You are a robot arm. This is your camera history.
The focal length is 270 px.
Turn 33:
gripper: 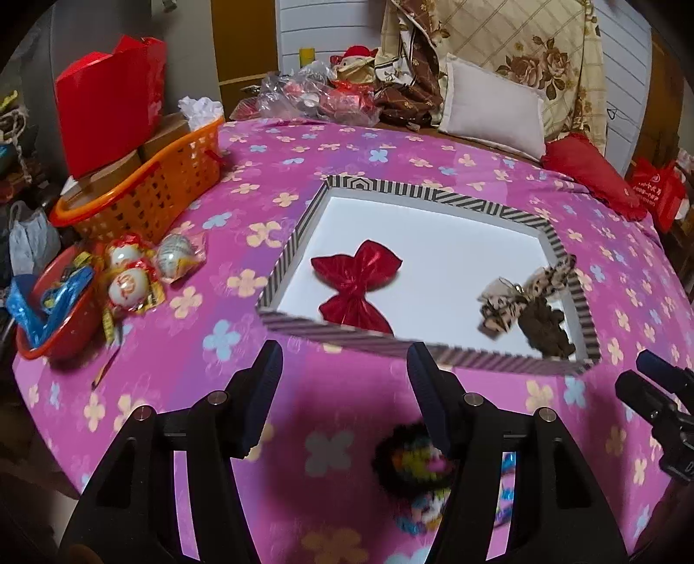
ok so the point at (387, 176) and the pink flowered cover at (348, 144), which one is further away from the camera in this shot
the pink flowered cover at (348, 144)
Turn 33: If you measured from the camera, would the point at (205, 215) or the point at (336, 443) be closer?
the point at (336, 443)
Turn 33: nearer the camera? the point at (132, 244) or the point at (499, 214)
the point at (132, 244)
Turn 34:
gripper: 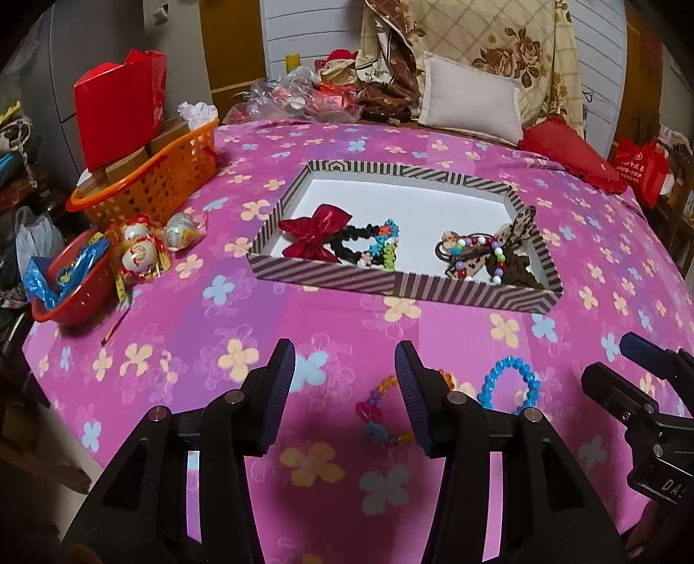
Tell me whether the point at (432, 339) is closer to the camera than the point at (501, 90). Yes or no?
yes
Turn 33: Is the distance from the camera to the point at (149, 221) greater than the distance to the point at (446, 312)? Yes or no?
yes
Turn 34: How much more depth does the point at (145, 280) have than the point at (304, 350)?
around 5.9 cm
